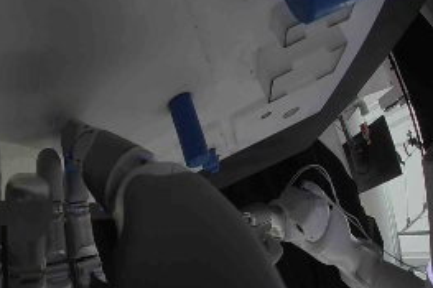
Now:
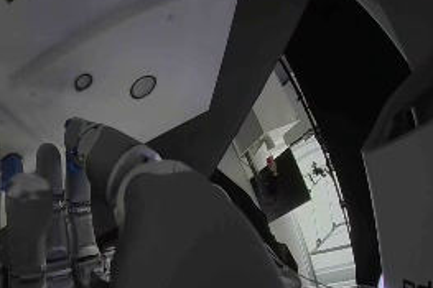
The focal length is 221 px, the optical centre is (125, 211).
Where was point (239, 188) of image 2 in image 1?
[332, 154]
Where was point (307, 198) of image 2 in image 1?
[398, 171]
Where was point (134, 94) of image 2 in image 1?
[284, 115]
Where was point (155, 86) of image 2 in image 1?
[295, 110]
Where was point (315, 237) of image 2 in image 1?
[405, 216]
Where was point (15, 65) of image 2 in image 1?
[240, 110]
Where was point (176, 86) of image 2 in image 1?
[305, 106]
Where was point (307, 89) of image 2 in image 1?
[400, 59]
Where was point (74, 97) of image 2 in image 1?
[257, 120]
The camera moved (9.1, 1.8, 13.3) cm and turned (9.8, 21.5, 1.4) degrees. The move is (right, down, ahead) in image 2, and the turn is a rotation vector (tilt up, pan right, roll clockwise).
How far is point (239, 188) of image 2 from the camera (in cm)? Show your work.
Same point in image 1: (332, 154)
Lens distortion: too large to triangulate
Depth ≈ 145.1 cm
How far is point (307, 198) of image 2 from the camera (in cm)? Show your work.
Same point in image 1: (398, 171)
Lens distortion: too large to triangulate
Depth ≈ 129.0 cm
